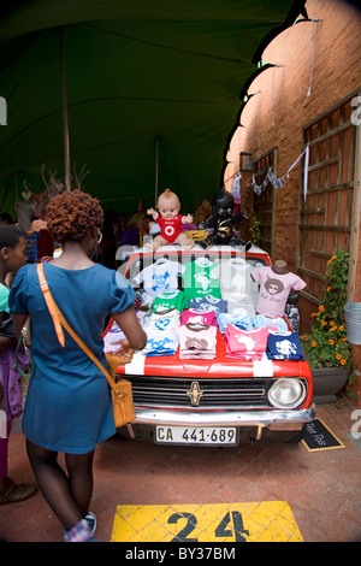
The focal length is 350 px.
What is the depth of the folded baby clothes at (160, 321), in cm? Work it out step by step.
Endpoints: (145, 323), (180, 319)
Real span ≈ 30.7 cm
Span in the image = √((180 − 145)² + (323 − 319)²) = 35 px
Depth = focal length × real span / span in the image = 350 × 30.7 / 35 = 307.0 cm
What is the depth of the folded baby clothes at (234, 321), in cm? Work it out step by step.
Endpoints: (217, 324), (251, 319)
Real span ≈ 30.0 cm
Span in the image = √((251 − 217)² + (324 − 319)²) = 34 px
Depth = focal length × real span / span in the image = 350 × 30.0 / 34 = 308.8 cm
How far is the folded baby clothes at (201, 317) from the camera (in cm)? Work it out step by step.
Endpoints: (180, 319), (216, 319)
Real span ≈ 32.5 cm
Span in the image = 216 − 180 = 36 px
Depth = focal length × real span / span in the image = 350 × 32.5 / 36 = 316.0 cm
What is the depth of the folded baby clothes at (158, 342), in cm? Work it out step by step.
Endpoints: (146, 342), (178, 342)
Real span ≈ 24.4 cm
Span in the image = 178 − 146 = 32 px
Depth = focal length × real span / span in the image = 350 × 24.4 / 32 = 266.9 cm
